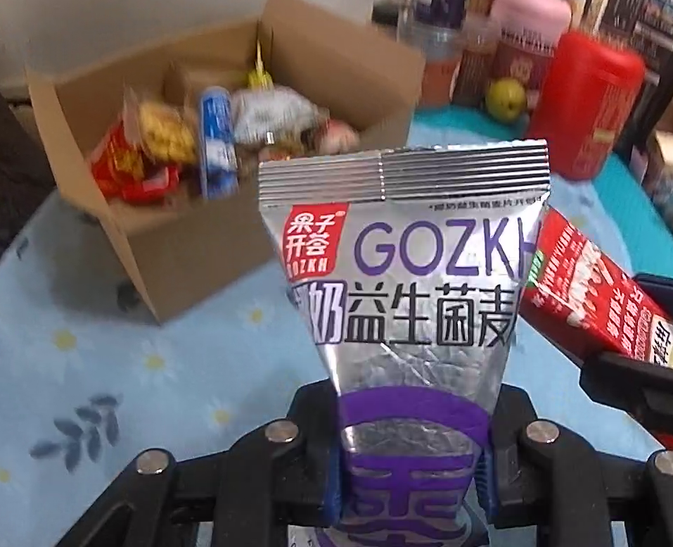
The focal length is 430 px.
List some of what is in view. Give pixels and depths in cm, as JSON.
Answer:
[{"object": "counter", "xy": [58, 381], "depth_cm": 21.9}, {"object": "silver foil snack packet", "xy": [406, 324], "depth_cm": 7.6}]

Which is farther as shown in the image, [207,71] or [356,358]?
[207,71]

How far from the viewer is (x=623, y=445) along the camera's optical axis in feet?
0.708

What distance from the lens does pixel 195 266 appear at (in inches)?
9.80

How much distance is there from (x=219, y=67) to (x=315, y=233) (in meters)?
0.402

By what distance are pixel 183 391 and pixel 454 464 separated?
0.199m

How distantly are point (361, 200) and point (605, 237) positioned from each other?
1.120 feet

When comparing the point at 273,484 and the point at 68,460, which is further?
the point at 68,460

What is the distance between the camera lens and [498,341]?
2.88 inches

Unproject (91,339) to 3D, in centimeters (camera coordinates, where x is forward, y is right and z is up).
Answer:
(24.3, -15.8, -4.4)

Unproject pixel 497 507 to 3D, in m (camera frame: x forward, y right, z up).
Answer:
(0.063, 0.026, -0.041)

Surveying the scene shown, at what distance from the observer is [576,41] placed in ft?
1.061

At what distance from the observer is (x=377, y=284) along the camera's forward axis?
80 mm

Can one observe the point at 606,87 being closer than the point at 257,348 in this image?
No

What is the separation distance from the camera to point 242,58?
1.388 feet

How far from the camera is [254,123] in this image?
1.098ft

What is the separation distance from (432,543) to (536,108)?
43.9 centimetres

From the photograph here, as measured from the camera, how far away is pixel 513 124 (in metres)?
0.476
